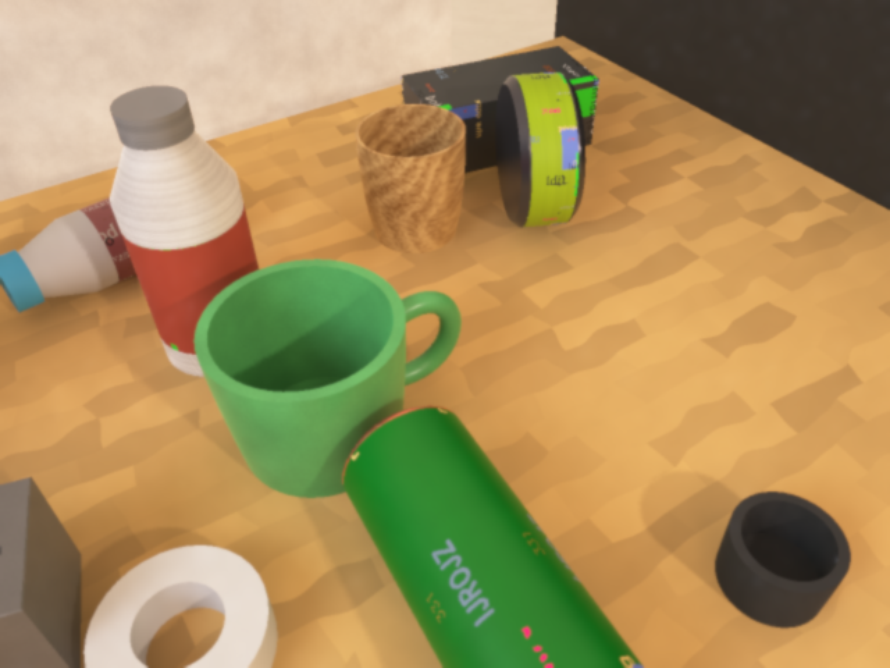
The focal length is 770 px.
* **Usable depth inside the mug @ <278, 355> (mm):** 64
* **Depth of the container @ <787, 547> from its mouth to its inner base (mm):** 22
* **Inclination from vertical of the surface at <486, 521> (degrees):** 82
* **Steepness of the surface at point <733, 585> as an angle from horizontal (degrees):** 88
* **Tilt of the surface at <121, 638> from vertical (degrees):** 90
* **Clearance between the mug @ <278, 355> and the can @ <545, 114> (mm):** 100
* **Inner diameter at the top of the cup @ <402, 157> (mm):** 56
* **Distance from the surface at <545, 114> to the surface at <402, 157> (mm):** 78
